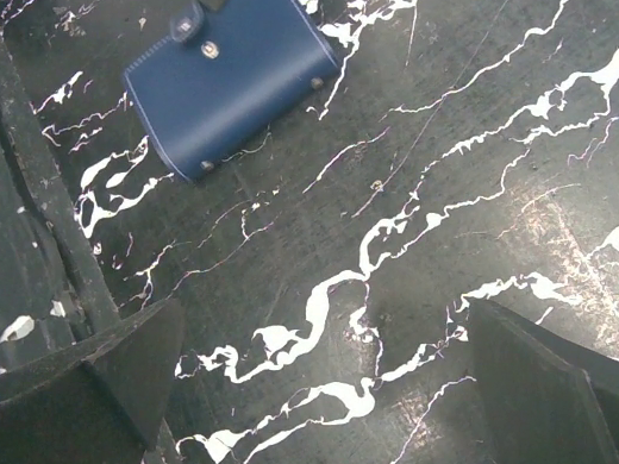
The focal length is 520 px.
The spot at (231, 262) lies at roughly 275 mm from the camera.
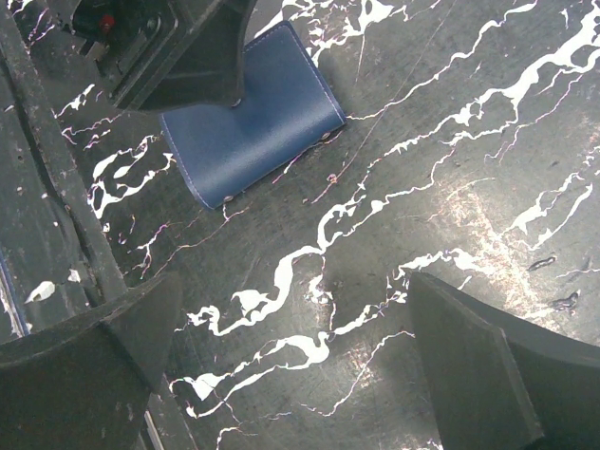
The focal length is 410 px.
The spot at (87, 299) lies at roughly 303 mm from the camera.
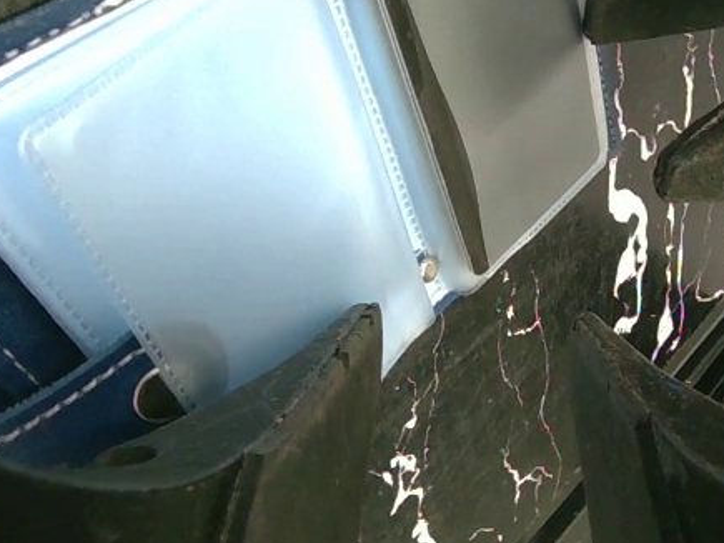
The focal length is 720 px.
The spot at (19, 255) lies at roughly 103 mm from the camera.
